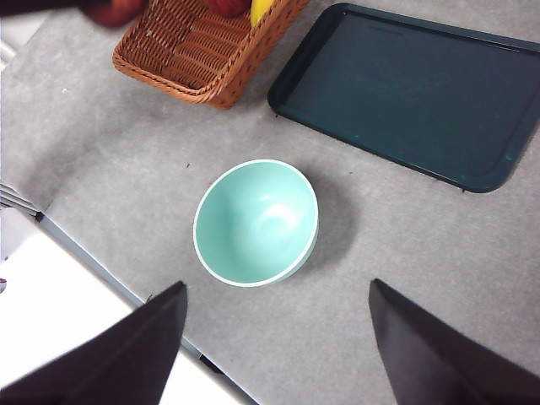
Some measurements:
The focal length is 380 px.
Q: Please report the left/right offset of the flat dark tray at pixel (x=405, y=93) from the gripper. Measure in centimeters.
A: 13.2 cm right
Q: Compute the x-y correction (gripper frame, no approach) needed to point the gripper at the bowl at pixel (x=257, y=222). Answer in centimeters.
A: 2.0 cm left / 9.2 cm down
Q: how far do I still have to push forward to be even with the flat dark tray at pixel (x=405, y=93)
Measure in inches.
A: 11.9 in
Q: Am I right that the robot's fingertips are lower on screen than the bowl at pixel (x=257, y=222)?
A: yes
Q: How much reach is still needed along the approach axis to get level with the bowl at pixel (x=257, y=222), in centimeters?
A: 25.8 cm
